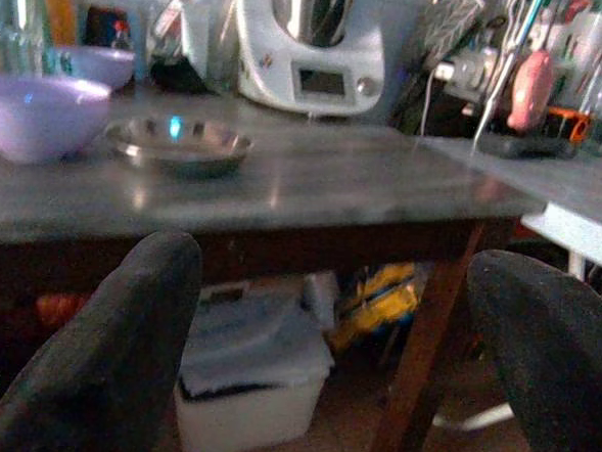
Say the depth of pixel <448, 278>. In centimeters, please.
Answer: 57
What's the range from the camera to pixel <231, 343>, in centimeters?
Answer: 84
Tell me which of pixel <477, 92> and pixel <346, 286> sits nearer to the lens.
Answer: pixel <477, 92>
